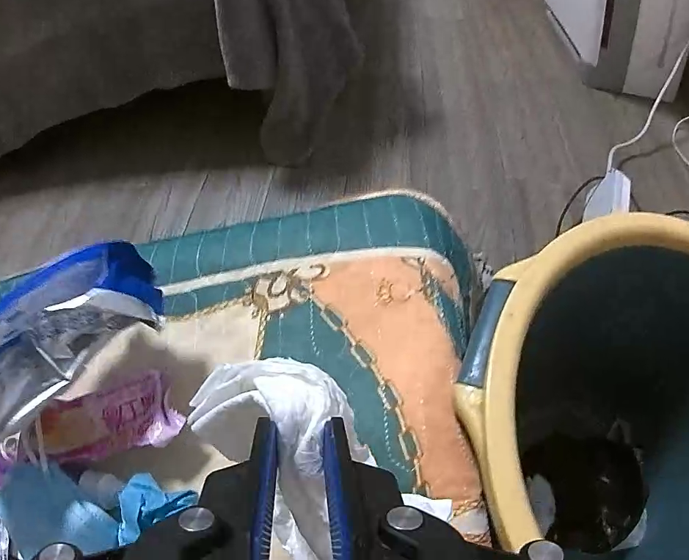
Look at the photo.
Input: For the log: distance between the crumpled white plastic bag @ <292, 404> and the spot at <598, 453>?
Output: They're about 13.3 in apart.
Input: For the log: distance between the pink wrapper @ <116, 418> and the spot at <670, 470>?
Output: They're about 17.5 in apart.
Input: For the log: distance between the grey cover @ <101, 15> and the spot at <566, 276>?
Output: They're about 27.9 in apart.
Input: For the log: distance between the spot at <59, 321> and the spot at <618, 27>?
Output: They're about 37.1 in apart.
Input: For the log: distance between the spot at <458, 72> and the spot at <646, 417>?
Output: They're about 28.1 in apart.
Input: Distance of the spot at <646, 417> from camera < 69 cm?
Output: Yes.
